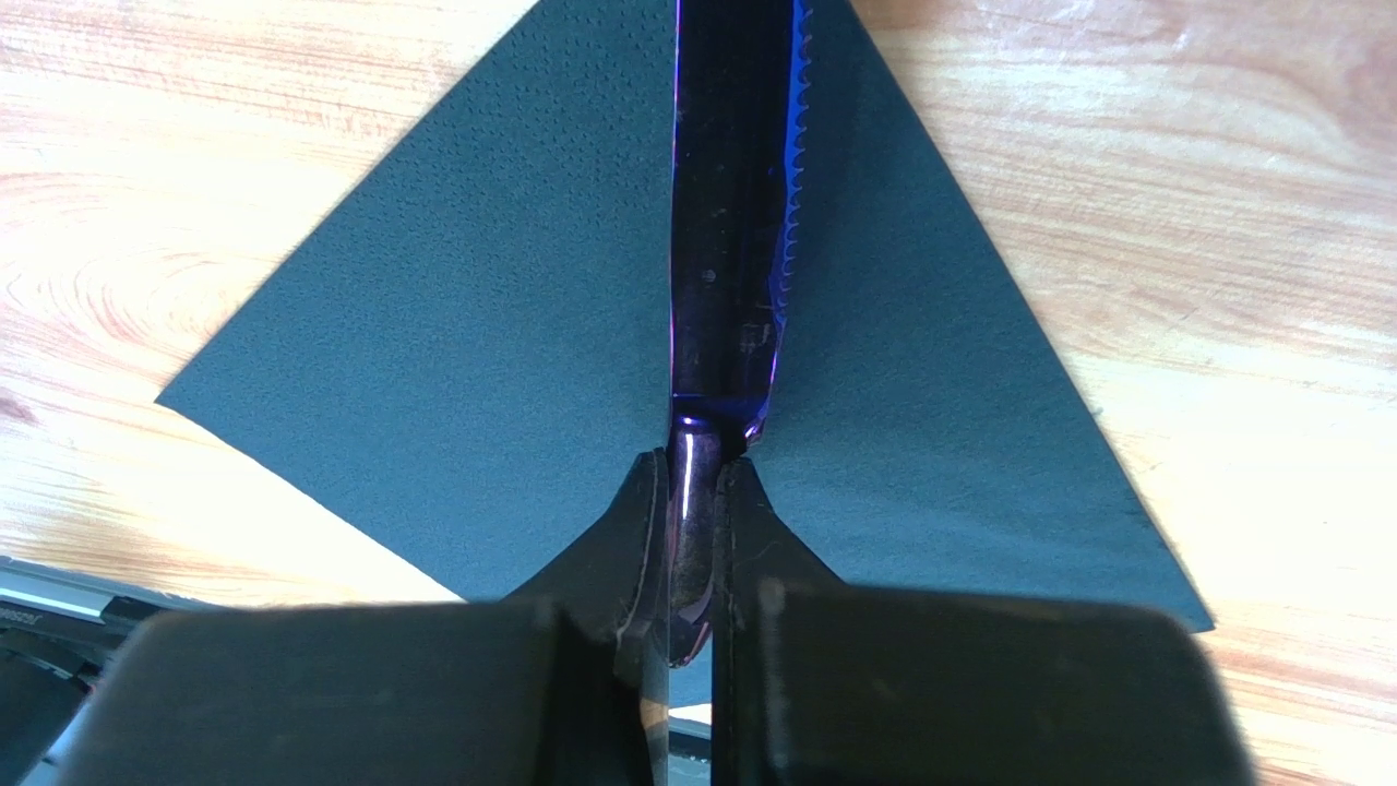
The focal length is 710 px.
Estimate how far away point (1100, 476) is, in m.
0.145
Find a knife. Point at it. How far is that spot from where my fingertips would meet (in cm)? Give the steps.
Where the fingertips would meet: pixel (686, 472), depth ≈ 14.9 cm
Knife: pixel (730, 246), depth ≈ 11.3 cm
Ahead = object depth - fingertip depth = 11.3 - 14.9 = -3.6 cm
Right of the fingertips ≈ 0.7 cm
Down from the fingertips ≈ -4.0 cm
Total distance = √(ahead² + right² + down²) = √((-3.6)² + 0.7² + (-4.0)²) = 5.4 cm
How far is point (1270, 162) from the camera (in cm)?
9.8
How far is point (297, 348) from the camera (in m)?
0.167
